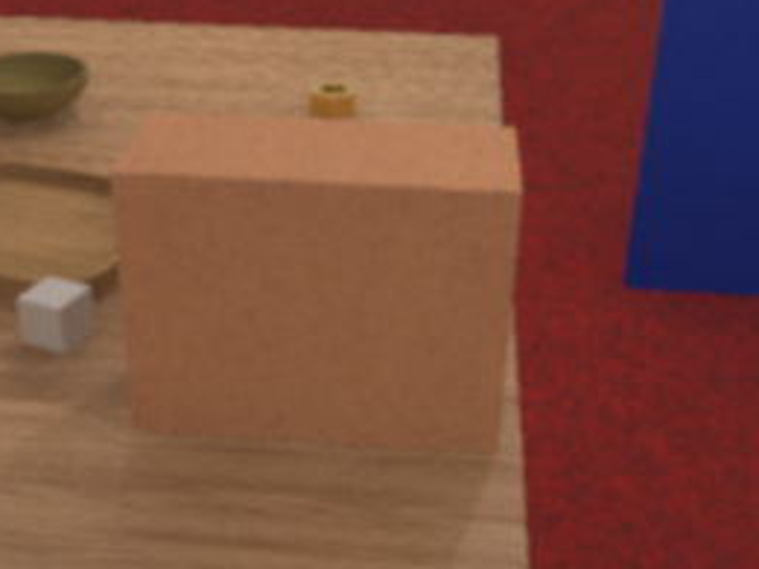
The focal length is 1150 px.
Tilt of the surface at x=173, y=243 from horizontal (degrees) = 90 degrees
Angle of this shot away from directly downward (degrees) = 61 degrees
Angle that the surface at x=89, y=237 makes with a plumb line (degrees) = 90 degrees
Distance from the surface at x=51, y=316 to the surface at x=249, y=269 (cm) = 16 cm
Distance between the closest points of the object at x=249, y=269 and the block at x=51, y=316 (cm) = 5 cm
